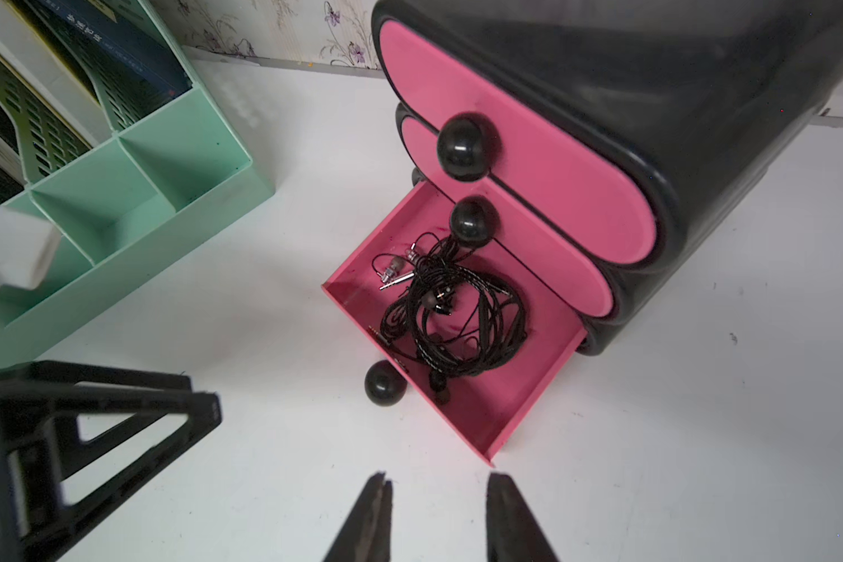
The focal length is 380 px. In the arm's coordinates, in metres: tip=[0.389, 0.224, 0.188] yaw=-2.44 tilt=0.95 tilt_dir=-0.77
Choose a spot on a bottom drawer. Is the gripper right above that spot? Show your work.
Bottom drawer: at (493, 399)
Spot straight below the gripper: (470, 493)
Gap right in the picture: about 0.019 m
Gap up in the picture: about 0.056 m
Picture right, in the arm's axes = (cos(yaw), sin(yaw)) = (cos(-2.44), sin(-2.44)) = (-0.764, -0.645)
Picture up, in the arm's axes = (-sin(yaw), cos(yaw)) = (0.645, -0.764)
Move = gap right * picture right + gap up * picture up = 0.019 * (-0.764, -0.645) + 0.056 * (0.645, -0.764) = (0.022, -0.055) m
New position = tip + move = (0.389, 0.224) + (0.022, -0.055) = (0.411, 0.169) m
Length of the move = sqrt(0.022^2 + (-0.055)^2) = 0.059 m
Lined up (within 0.02 m)? 0.059 >= 0.02, so no
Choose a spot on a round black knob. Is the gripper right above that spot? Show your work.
Round black knob: at (385, 383)
Spot straight below the gripper: (470, 493)
Gap right in the picture: about -0.056 m
Gap up in the picture: about 0.063 m
Picture right, in the arm's axes = (cos(yaw), sin(yaw)) = (cos(-2.44), sin(-2.44)) = (-0.764, -0.645)
Picture up, in the arm's axes = (-sin(yaw), cos(yaw)) = (0.645, -0.764)
Move = gap right * picture right + gap up * picture up = -0.056 * (-0.764, -0.645) + 0.063 * (0.645, -0.764) = (0.083, -0.012) m
New position = tip + move = (0.389, 0.224) + (0.083, -0.012) = (0.472, 0.212) m
Length of the move = sqrt(0.083^2 + (-0.012)^2) = 0.084 m
Lined up (within 0.02 m)? 0.084 >= 0.02, so no
